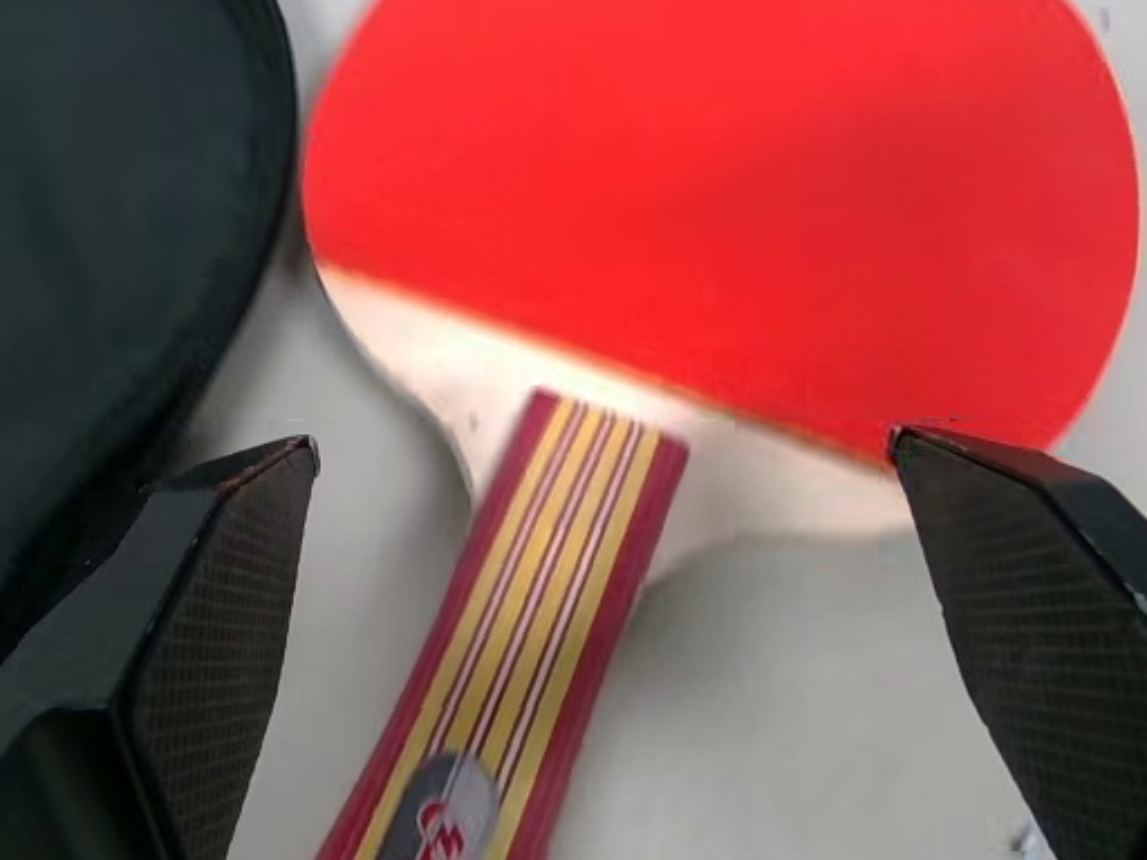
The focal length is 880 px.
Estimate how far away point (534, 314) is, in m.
0.164
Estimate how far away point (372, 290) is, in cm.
16.6
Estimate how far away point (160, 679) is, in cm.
6.4
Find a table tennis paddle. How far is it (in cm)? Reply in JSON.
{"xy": [722, 162], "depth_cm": 17.7}
